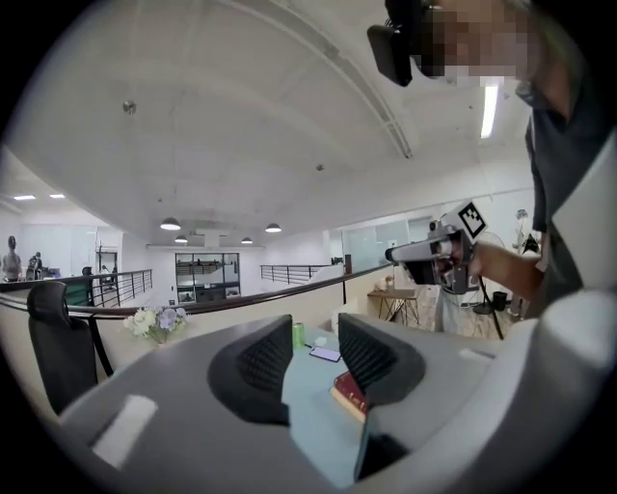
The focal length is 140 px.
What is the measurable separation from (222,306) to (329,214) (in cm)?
386.4

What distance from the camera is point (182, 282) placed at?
4.843 m

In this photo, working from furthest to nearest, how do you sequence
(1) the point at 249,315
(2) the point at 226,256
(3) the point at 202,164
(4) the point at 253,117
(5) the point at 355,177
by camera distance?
1. (2) the point at 226,256
2. (5) the point at 355,177
3. (3) the point at 202,164
4. (4) the point at 253,117
5. (1) the point at 249,315

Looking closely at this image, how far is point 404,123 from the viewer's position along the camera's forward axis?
6.066 feet

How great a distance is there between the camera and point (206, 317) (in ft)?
1.976

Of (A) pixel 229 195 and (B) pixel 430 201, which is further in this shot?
(A) pixel 229 195

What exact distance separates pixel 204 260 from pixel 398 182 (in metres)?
7.232

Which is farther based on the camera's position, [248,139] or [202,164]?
[202,164]

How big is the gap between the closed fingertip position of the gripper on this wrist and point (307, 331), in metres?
0.945

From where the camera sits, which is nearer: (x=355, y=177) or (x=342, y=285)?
(x=342, y=285)

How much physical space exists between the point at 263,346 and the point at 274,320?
0.071 ft

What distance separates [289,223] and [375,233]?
10.222 feet

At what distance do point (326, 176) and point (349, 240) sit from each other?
8.571 feet

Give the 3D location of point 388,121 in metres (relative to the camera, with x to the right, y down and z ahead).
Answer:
(1.292, -2.041, 1.796)

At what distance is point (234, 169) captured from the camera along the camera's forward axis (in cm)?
295.8

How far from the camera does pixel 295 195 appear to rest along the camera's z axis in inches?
181.31

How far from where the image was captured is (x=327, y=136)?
245.2 cm

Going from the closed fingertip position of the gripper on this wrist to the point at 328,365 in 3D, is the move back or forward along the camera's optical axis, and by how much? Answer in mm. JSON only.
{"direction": "forward", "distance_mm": 433}

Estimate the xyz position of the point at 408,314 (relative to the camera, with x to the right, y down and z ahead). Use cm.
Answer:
(181.2, 129.8, 222.0)

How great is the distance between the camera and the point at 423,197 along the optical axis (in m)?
2.572

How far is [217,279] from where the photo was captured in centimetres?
548.6

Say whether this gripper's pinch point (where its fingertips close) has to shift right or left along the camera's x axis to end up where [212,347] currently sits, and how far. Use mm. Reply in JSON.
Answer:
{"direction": "left", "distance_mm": 52}

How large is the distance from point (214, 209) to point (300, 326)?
17.455 feet

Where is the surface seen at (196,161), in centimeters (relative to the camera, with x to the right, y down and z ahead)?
(-244.4, -176.9, 238.2)

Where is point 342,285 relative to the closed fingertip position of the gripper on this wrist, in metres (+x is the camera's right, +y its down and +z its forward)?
(0.317, 0.358, 1.280)

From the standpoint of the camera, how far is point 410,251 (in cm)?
21.5

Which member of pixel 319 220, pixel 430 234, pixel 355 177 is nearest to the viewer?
pixel 430 234
